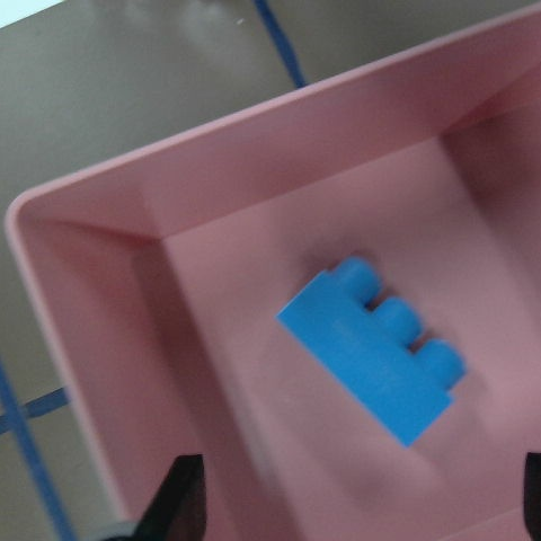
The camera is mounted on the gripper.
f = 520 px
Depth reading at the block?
Roughly 27.4cm from the viewpoint.
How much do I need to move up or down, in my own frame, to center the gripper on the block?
Move 0.7cm up.
